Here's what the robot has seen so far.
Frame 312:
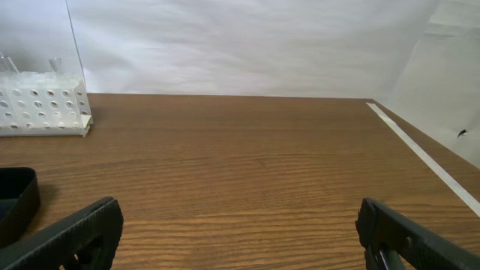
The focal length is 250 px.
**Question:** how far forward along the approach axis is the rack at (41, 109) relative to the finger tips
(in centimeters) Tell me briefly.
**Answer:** Looks like 28.5 cm.

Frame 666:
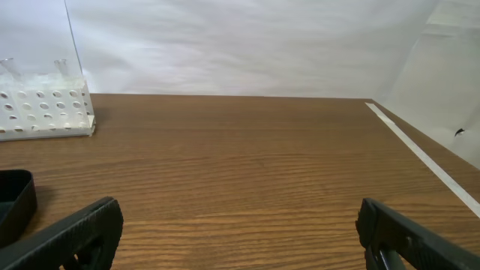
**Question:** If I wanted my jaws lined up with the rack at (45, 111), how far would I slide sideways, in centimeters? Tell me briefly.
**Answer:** About 31.6 cm left, I think.

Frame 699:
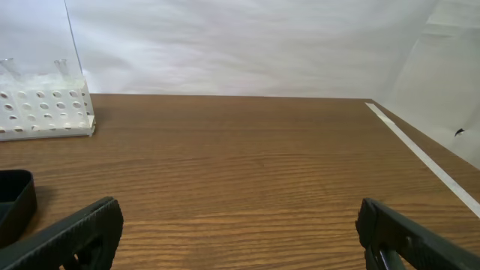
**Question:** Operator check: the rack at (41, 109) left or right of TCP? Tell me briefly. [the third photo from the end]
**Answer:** Left for the rack at (41, 109).

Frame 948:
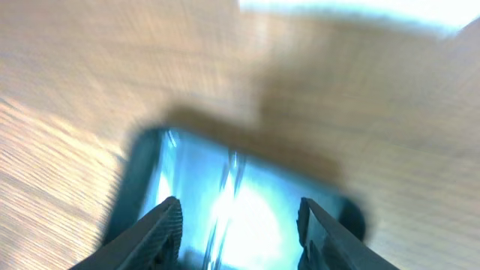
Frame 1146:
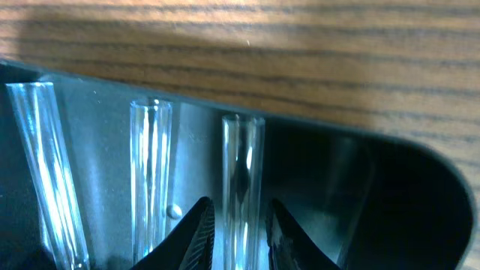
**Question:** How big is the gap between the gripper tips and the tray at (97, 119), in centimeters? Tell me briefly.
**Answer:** That's about 8.5 cm.

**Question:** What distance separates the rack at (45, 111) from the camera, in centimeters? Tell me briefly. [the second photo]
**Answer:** That's 39.1 cm.

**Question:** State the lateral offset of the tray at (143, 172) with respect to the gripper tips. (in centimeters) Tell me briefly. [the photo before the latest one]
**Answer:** About 8.8 cm left, I think.

